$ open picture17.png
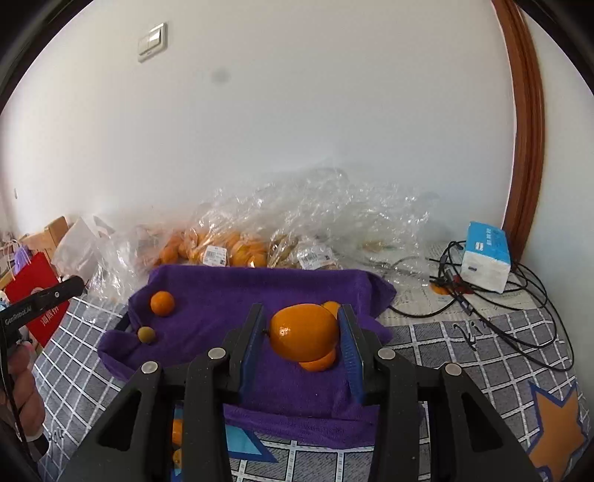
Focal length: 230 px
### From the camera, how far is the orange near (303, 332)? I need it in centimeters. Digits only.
10.0

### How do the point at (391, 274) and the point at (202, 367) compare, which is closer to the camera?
point at (202, 367)

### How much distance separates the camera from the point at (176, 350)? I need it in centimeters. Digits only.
24.1

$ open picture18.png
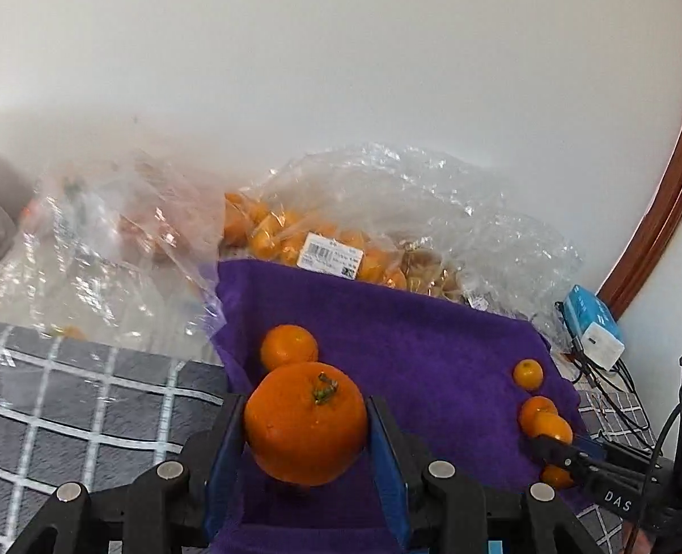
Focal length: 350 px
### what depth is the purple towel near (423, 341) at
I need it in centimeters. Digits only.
32.1

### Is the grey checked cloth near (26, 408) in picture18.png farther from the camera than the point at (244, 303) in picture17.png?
no

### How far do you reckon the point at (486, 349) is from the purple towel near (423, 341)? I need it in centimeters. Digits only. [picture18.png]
8.2

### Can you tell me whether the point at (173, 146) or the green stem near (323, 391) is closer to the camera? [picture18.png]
green stem near (323, 391)

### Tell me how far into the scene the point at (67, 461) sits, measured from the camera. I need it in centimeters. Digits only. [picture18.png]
12.7

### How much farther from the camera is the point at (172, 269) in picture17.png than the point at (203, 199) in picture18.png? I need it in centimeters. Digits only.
5.6

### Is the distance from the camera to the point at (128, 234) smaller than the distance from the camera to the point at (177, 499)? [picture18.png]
no

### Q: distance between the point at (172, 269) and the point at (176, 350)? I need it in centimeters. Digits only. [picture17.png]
15.4

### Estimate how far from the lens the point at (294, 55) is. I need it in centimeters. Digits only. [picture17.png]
29.9

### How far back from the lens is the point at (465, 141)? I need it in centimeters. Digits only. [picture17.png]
32.5

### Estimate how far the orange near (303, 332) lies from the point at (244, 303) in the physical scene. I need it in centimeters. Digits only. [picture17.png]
23.2

